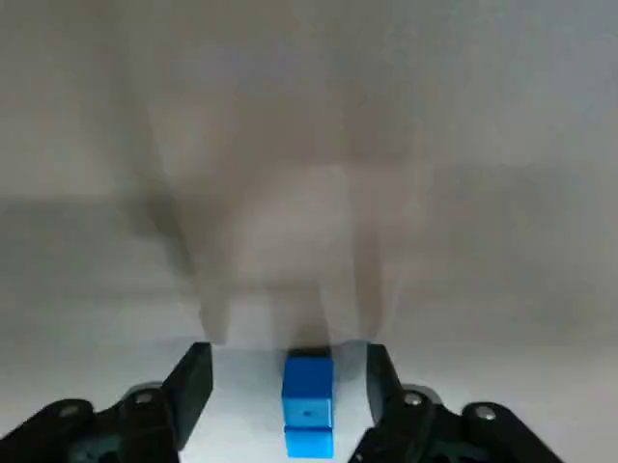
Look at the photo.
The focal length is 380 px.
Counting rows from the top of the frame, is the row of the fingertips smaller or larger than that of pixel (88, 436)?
smaller

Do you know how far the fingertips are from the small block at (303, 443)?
approx. 3.2 cm

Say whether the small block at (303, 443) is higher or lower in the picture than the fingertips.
lower

